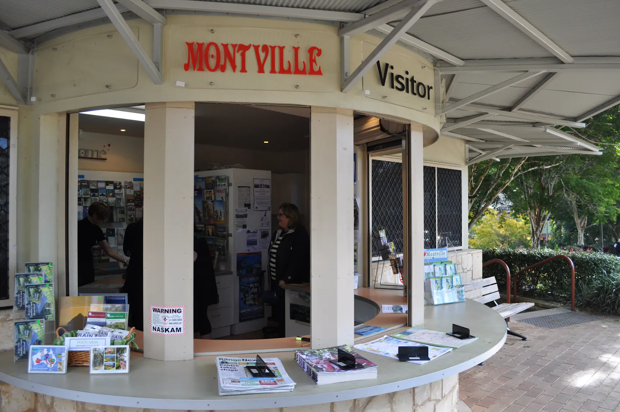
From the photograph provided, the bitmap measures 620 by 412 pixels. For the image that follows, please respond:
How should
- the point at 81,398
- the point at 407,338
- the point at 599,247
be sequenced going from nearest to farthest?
the point at 81,398 → the point at 407,338 → the point at 599,247

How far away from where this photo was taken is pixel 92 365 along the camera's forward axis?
270cm

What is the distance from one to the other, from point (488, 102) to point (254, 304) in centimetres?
405

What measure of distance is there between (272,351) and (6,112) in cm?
238

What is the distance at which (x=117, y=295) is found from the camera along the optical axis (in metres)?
3.13

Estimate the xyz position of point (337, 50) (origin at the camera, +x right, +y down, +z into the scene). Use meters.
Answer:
(0.18, -1.00, 3.02)

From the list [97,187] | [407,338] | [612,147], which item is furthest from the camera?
[612,147]

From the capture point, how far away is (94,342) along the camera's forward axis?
2773 mm

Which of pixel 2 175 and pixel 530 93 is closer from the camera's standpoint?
pixel 2 175

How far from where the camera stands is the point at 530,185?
48.5ft

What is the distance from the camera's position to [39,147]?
10.3ft

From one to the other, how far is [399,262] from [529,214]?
11.3m

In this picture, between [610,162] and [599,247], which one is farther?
[599,247]

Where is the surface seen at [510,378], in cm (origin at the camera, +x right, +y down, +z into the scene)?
(225, 193, 523)

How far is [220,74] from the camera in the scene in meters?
2.82

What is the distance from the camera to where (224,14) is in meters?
2.84

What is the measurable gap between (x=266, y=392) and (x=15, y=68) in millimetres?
2697

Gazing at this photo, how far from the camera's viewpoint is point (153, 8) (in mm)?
2752

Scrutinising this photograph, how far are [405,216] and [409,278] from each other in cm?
58

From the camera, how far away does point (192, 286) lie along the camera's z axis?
114 inches

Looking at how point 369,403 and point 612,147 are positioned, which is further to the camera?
point 612,147

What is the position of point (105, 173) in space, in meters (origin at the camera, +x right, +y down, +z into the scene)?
(-2.72, -0.43, 6.23)

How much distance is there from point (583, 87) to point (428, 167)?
10.3 ft
